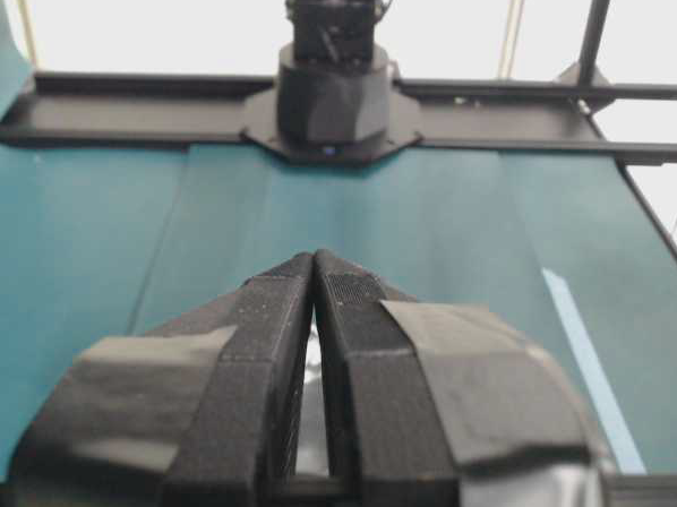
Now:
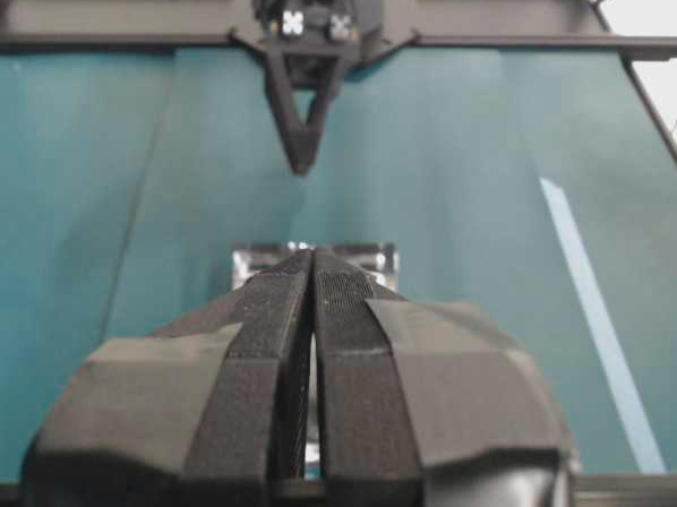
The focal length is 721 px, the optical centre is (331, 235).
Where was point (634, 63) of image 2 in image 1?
[629, 168]
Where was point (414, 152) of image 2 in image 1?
[418, 241]
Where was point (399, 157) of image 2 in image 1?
[403, 246]
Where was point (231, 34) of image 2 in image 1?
[243, 133]
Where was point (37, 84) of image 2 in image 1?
[56, 174]
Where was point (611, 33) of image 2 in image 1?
[605, 140]
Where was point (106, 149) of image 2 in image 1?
[119, 234]
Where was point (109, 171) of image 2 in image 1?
[120, 253]
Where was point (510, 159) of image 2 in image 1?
[511, 249]
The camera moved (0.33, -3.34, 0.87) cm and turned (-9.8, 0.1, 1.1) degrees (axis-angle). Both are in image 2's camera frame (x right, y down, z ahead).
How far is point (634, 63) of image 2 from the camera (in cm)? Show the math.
Same point in image 1: (629, 168)
Lens distortion: small
Corrected for the turn = (629, 168) rotated by (9.8, -0.1, -1.1) degrees = (634, 34)
Shift in y = 34 - 63 = -29 px
Pixels from centre = 34 - 235 = -201 px
Depth = (focal length * move down - pixels from centre * move ahead) / shift = (721 * (-3.34) - (-201) * 0.87) / (-29) = (-2408.14 - (-174.87)) / (-29) = -2233.27 / (-29) = 77.0 cm
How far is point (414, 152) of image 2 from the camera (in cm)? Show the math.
Same point in image 1: (418, 241)
Lens distortion: small
Corrected for the turn = (418, 241) rotated by (9.8, -0.1, -1.1) degrees = (417, 115)
Shift in y = 115 - 152 = -37 px
Pixels from centre = 115 - 235 = -120 px
Depth = (focal length * move down - pixels from centre * move ahead) / shift = (721 * (-3.34) - (-120) * 0.87) / (-37) = (-2408.14 - (-104.4)) / (-37) = -2303.74 / (-37) = 62.3 cm
